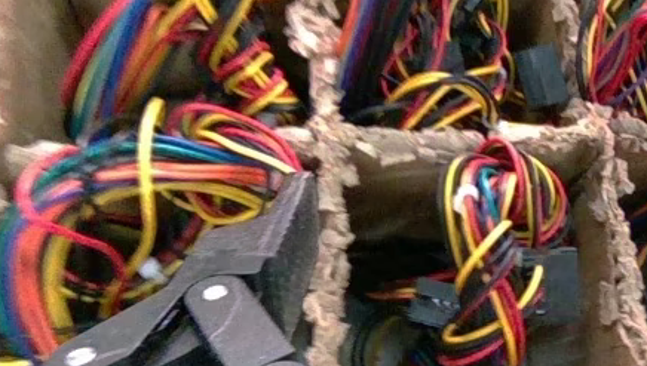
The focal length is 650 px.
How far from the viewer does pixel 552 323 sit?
20.1cm

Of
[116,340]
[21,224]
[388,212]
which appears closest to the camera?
[116,340]

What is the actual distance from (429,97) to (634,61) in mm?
75

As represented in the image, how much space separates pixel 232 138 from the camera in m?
0.180

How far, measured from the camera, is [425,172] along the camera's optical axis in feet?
0.668

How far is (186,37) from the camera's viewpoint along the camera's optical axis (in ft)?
0.663

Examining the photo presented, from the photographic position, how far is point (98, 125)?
196 mm

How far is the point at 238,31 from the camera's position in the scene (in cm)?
19.6

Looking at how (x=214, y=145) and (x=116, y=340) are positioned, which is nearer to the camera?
(x=116, y=340)

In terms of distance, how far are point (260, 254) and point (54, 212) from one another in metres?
0.059

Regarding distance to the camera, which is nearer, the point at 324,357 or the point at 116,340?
the point at 116,340

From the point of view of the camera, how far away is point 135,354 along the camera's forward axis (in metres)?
0.102

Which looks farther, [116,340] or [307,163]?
[307,163]

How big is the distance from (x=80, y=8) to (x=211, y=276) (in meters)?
0.172

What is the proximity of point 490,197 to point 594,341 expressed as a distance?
0.061 metres

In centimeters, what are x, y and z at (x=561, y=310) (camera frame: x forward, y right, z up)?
(19.8, 7.6, -4.1)

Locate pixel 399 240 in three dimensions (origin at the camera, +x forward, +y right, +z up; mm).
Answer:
(241, 29, -22)

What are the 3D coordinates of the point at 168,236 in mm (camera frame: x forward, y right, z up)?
(194, -42, -15)

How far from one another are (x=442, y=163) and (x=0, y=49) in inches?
5.24

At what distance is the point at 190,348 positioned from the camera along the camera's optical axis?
10.4 centimetres

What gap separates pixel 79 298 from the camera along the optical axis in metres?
0.182

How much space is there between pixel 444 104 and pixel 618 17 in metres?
0.080

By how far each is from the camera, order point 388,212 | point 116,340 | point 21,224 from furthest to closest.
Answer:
1. point 388,212
2. point 21,224
3. point 116,340
